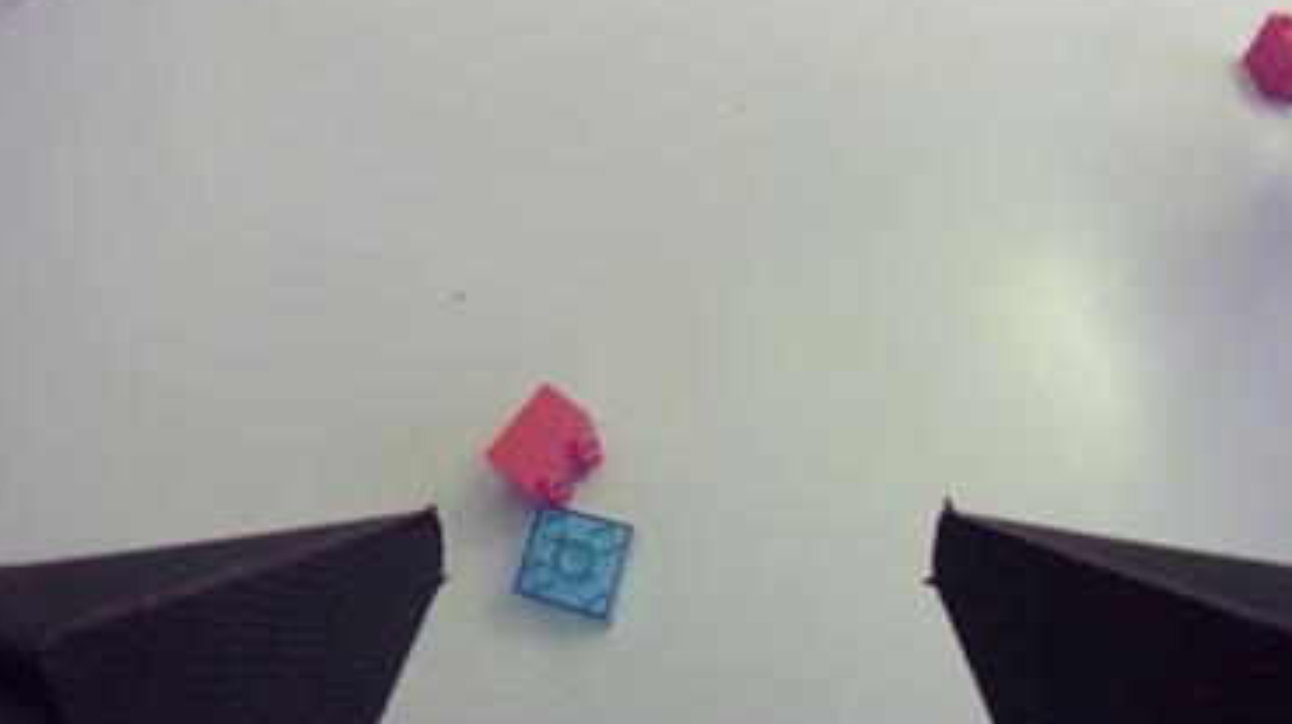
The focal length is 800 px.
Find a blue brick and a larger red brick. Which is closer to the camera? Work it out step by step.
Blue brick: at (572, 568), depth ≈ 23.9 cm
Larger red brick: at (1283, 54), depth ≈ 32.3 cm
Compare the depths: 23.9 < 32.3
Closer: blue brick
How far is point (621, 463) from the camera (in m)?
0.273
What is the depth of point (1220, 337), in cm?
28.5
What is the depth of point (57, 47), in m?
0.405
